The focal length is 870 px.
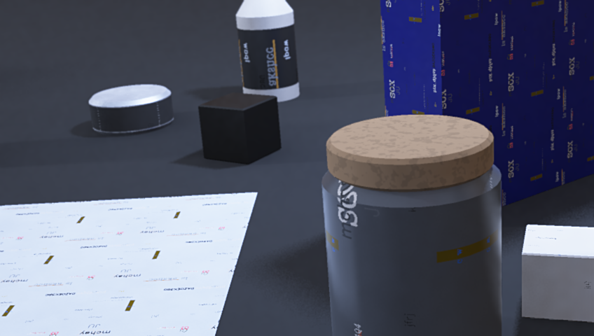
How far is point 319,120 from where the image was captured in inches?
34.88

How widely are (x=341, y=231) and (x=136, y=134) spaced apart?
533mm

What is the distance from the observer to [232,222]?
0.629 metres

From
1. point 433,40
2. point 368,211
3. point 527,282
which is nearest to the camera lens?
point 368,211

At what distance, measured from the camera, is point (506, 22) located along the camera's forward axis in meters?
0.580

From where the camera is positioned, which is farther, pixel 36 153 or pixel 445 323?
pixel 36 153

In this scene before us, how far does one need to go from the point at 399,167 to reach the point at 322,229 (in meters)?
0.241

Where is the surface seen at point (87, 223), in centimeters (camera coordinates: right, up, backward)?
(-15.6, -4.1, -64.9)

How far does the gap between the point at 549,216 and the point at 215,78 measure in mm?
619

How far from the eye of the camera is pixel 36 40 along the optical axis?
5.157 feet

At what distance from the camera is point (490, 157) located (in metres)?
0.387

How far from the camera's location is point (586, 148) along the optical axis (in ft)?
2.156

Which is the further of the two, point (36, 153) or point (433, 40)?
point (36, 153)

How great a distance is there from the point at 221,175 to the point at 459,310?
38.0cm

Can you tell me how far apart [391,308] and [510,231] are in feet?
0.707

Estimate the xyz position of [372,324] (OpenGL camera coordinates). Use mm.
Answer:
(34, -70, -393)

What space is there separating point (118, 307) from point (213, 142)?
28.4 centimetres

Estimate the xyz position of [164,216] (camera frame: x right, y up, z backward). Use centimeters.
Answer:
(-9.8, -3.6, -65.1)

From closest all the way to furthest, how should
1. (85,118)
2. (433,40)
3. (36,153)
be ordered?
1. (433,40)
2. (36,153)
3. (85,118)

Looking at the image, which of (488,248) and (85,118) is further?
(85,118)

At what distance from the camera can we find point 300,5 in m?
1.748

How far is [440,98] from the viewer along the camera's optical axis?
563mm

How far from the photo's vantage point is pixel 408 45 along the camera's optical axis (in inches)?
22.72
